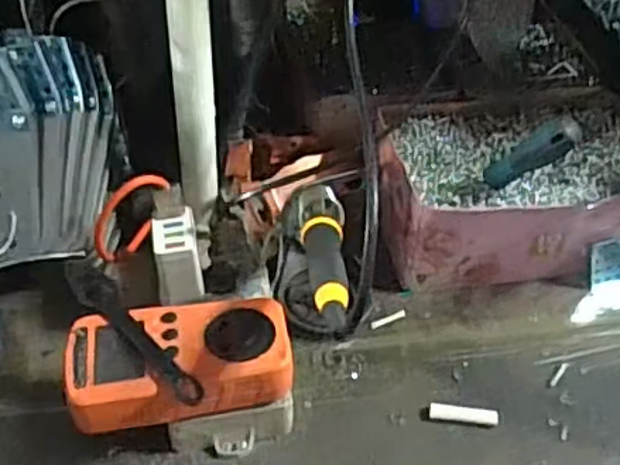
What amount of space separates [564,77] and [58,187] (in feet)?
1.509

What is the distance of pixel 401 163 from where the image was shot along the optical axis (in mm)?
599

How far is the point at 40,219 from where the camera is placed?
1.631 ft

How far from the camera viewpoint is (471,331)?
0.580 metres

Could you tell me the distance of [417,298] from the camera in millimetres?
599

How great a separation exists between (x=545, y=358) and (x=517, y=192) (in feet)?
0.416

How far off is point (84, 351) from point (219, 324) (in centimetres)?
7.9

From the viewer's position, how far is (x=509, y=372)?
1.806 ft

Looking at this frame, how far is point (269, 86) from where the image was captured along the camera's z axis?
0.743m

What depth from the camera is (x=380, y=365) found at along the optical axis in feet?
1.795

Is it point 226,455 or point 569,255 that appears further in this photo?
point 569,255

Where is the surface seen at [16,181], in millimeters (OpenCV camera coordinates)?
(-173, -30, 475)

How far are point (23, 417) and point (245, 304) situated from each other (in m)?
0.162

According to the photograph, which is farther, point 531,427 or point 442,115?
point 442,115

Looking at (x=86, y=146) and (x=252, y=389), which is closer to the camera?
(x=252, y=389)

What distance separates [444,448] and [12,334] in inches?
12.18

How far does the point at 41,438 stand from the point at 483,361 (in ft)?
0.975

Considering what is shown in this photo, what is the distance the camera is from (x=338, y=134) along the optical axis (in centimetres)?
66.5

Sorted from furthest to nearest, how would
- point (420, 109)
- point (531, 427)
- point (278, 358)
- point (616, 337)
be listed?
point (420, 109)
point (616, 337)
point (531, 427)
point (278, 358)

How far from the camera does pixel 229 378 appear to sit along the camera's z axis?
454mm

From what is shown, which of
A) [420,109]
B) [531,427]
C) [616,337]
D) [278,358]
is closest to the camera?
[278,358]

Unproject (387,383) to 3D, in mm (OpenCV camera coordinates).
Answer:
(53, 103, 536)

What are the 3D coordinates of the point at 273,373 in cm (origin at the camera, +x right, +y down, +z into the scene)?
(-2.1, 8.2, 46.2)
